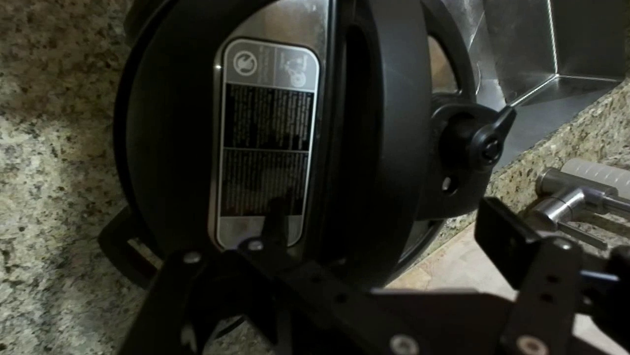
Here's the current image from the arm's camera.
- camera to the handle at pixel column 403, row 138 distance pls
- 163 millimeters
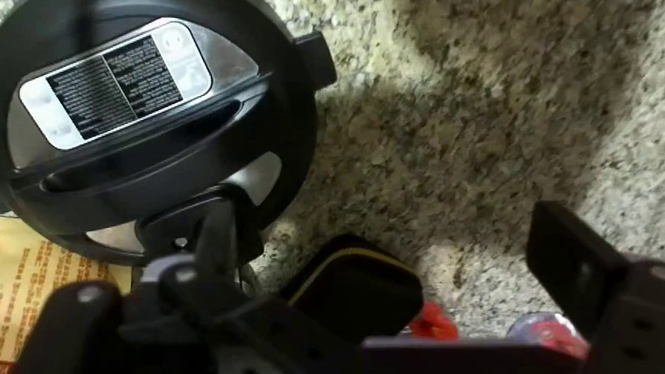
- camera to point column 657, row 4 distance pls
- 419 millimeters
